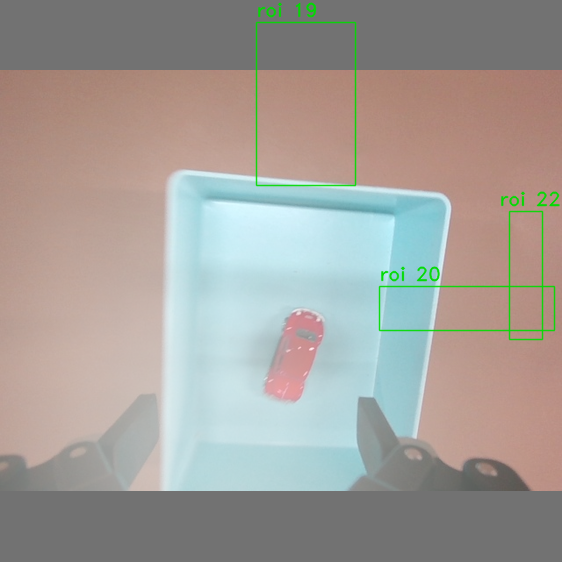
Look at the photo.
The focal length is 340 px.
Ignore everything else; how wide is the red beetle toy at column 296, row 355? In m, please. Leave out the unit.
0.041
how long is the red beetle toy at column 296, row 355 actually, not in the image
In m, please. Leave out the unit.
0.106
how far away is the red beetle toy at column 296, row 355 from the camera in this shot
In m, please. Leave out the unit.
0.354
